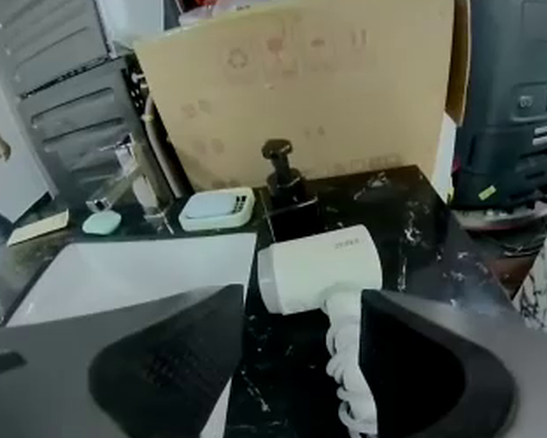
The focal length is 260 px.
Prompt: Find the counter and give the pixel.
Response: (426,225)

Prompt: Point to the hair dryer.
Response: (314,267)

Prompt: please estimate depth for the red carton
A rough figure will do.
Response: I don't see a red carton.

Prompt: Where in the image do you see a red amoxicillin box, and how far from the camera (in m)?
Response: I don't see the red amoxicillin box anywhere in the frame.

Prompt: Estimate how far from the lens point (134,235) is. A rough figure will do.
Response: ~0.49 m

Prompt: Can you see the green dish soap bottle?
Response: No

